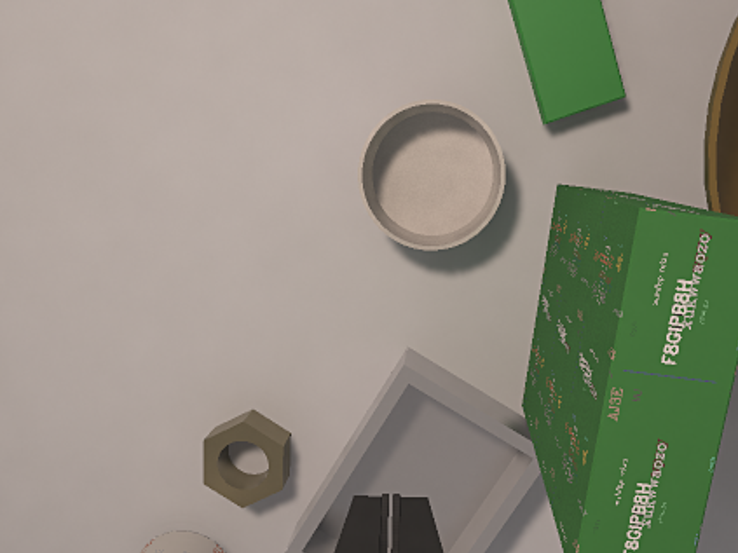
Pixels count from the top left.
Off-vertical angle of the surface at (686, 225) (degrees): 88
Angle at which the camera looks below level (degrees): 80
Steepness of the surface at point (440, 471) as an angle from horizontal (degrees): 0
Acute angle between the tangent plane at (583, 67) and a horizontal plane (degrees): 0
